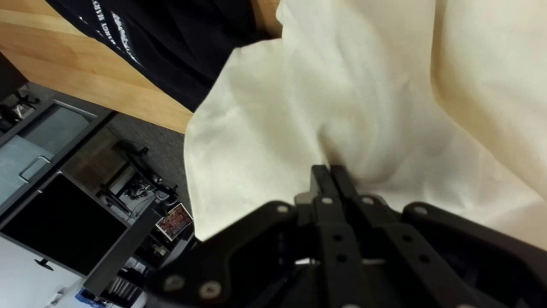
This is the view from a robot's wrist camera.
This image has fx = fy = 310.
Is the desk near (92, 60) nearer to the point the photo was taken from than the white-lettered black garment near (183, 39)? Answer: No.
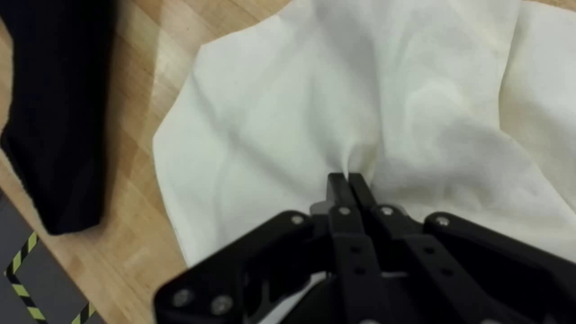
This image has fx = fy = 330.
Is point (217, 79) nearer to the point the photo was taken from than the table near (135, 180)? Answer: Yes.
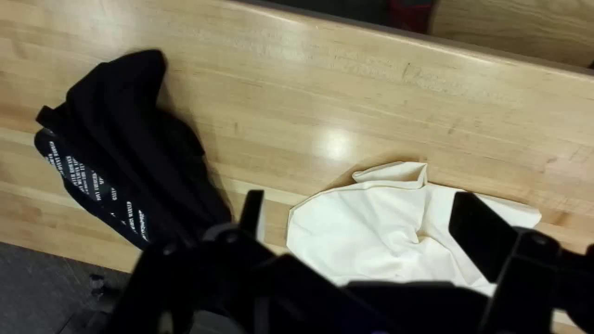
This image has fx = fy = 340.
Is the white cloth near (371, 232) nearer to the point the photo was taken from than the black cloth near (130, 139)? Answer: No.
